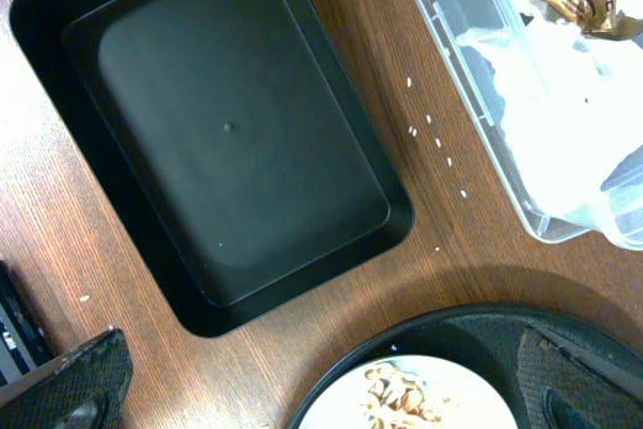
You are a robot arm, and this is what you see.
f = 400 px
| the gold wrapper seen at (x=579, y=5) up/down from approach axis (gripper frame) | up by 7.8 centimetres |
| fingertip plane to the black rectangular tray seen at (x=191, y=73) | 25.2 centimetres |
| lateral correction for the gold wrapper seen at (x=579, y=5) | right |
| fingertip plane to the gold wrapper seen at (x=579, y=5) | 25.5 centimetres |
